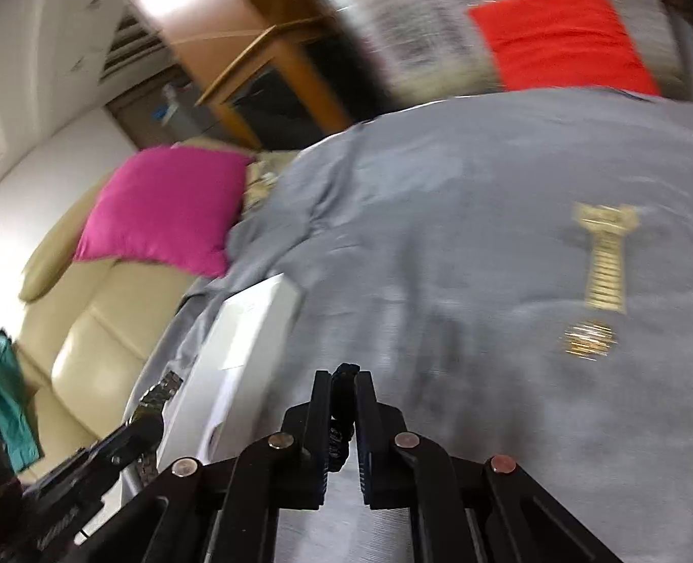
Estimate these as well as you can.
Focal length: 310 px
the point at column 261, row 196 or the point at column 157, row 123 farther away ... the point at column 157, row 123
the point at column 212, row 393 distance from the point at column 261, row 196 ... 18in
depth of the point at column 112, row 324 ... 21in
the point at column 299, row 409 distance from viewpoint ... 4in
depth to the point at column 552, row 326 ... 8in
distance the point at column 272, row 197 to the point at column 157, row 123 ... 179in
